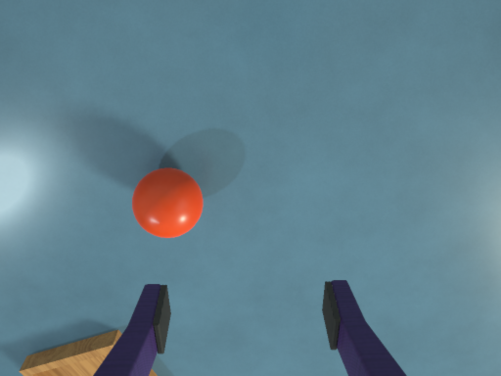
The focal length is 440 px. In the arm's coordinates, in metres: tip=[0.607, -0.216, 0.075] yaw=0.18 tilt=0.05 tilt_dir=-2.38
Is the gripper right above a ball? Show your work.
Ball: at (167, 203)
Going straight down, the gripper lands at: (253, 127)
Error right in the image ≈ -0.048 m
Error up in the image ≈ -0.029 m
Image right, in the arm's axes = (cos(yaw), sin(yaw)) = (cos(0.18), sin(0.18)) = (0.984, 0.179)
Image up, in the arm's axes = (-sin(yaw), cos(yaw)) = (-0.179, 0.984)
Move = error right · image right + error up · image up = -0.048 · (0.984, 0.179) + (-0.029) · (-0.179, 0.984) = (-0.042, -0.037) m
Target = tip + move = (0.607, -0.216) + (-0.042, -0.037) = (0.565, -0.253) m
Length of the move = √((-0.042)² + (-0.037)²) = 0.056 m
Lined up (within 0.02 m)? 0.056 ≥ 0.02, so no
